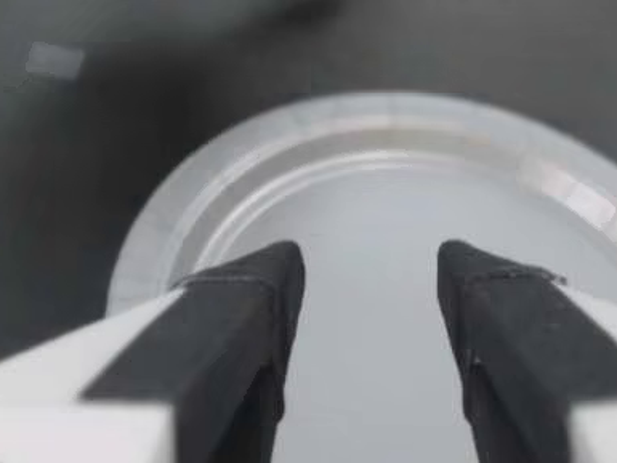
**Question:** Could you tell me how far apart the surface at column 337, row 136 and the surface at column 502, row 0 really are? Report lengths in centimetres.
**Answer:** around 16.1 centimetres

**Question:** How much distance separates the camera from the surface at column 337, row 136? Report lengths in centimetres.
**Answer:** around 45.6 centimetres

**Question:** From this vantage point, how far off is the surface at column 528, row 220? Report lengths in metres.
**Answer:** around 0.452 metres

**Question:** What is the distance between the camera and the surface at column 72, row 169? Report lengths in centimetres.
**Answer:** around 43.5 centimetres

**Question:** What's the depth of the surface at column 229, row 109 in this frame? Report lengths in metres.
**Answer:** around 0.471 metres

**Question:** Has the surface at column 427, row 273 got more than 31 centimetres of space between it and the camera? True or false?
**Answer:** true

